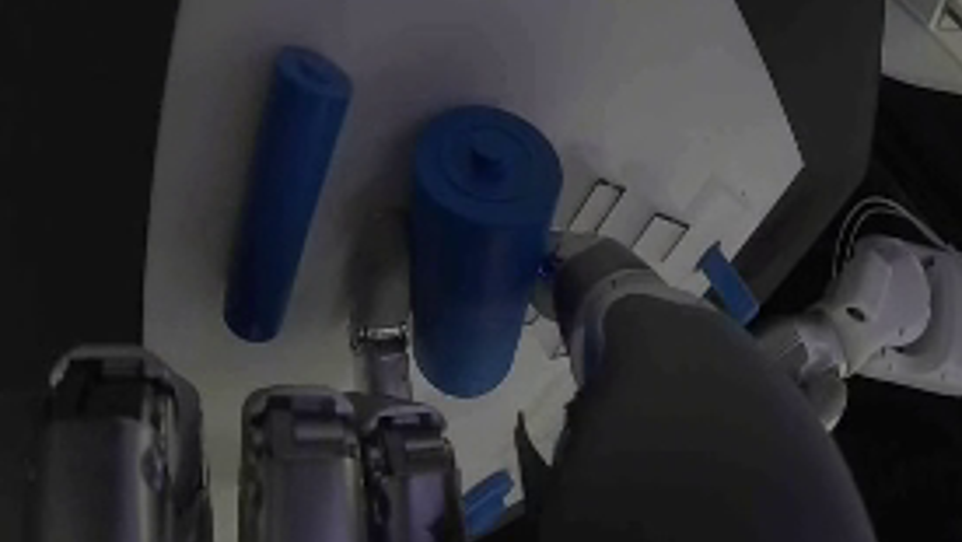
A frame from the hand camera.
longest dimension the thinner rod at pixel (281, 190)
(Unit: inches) 2.0 in
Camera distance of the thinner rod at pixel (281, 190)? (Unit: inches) 3.1 in
